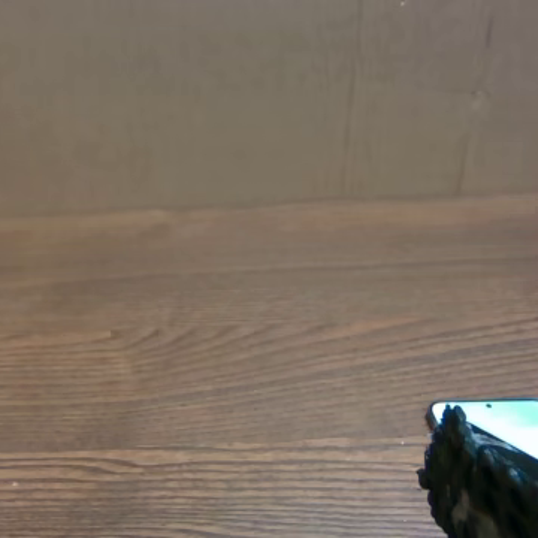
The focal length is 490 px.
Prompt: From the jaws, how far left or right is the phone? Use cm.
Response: right by 19.0

